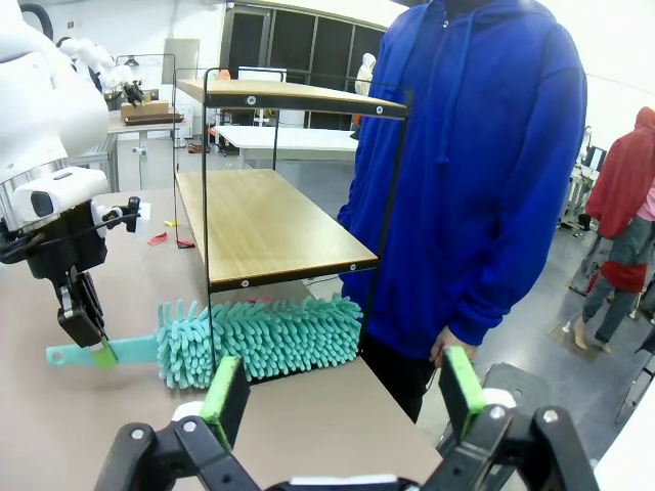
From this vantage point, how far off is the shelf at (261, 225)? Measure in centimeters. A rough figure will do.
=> That's 49 cm.
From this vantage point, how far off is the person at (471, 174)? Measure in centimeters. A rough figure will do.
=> That's 48 cm.
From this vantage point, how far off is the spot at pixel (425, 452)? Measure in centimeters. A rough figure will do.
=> That's 38 cm.
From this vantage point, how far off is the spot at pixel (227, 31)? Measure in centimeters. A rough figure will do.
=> That's 534 cm.
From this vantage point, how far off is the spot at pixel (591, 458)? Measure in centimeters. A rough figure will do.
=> That's 113 cm.
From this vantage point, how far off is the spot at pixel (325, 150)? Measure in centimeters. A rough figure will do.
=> That's 188 cm.
